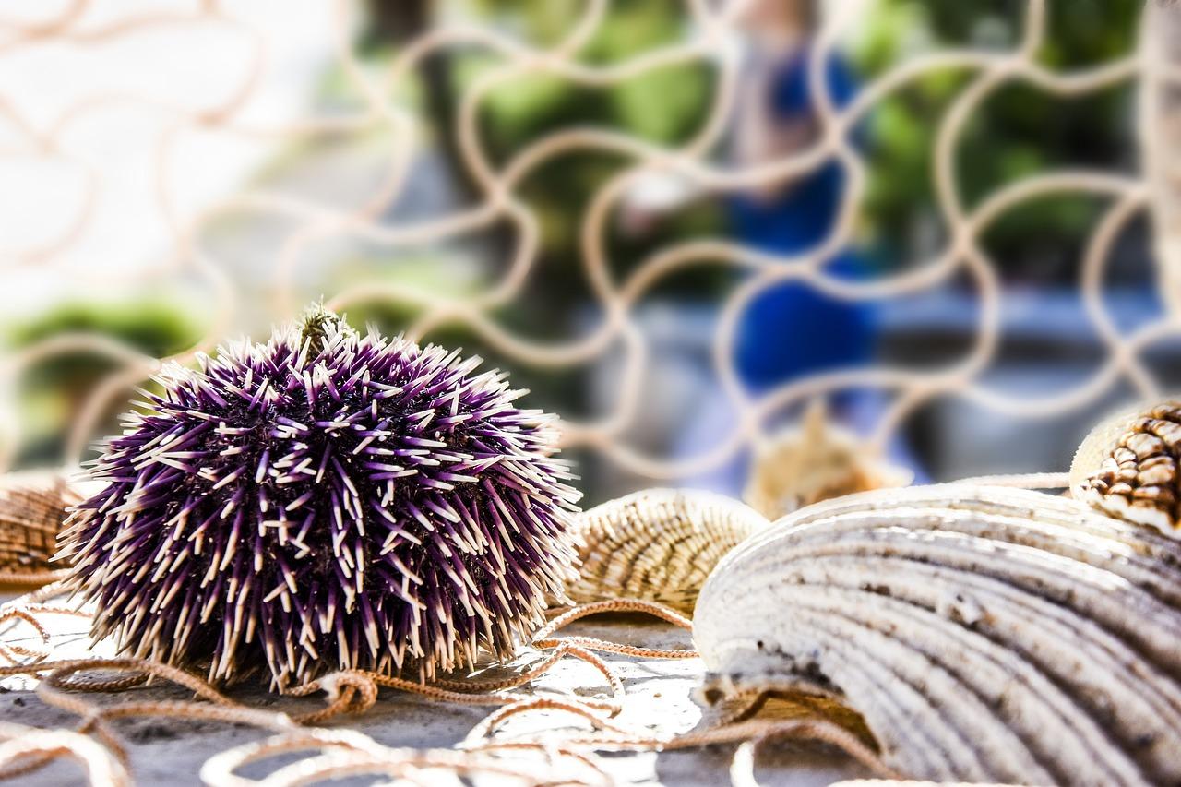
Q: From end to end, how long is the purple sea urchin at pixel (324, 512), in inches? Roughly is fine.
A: around 3 inches
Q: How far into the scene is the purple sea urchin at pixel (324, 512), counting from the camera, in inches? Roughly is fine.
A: around 10 inches
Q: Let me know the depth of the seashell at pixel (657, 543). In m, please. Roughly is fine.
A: around 0.31 meters
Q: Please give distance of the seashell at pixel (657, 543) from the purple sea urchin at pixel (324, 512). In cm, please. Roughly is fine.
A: around 9 centimeters
